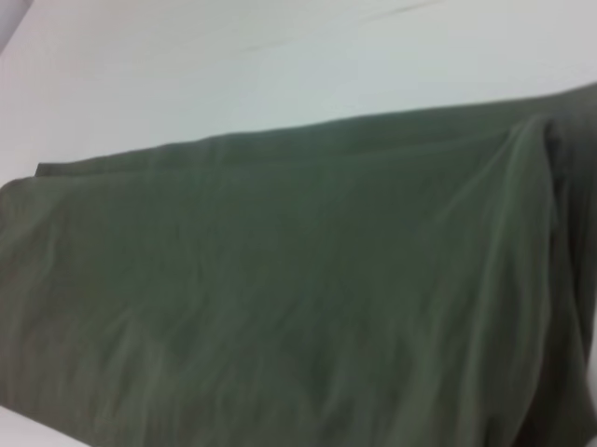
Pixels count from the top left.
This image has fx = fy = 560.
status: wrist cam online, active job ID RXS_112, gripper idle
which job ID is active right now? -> The active job ID is RXS_112.
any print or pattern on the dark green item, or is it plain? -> plain, no visible print
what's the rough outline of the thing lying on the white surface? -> It's roughly rectangular, with soft, uneven edges.
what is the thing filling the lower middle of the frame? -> folded dark green cloth
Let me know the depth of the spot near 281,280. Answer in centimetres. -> Approximately 33.8 cm
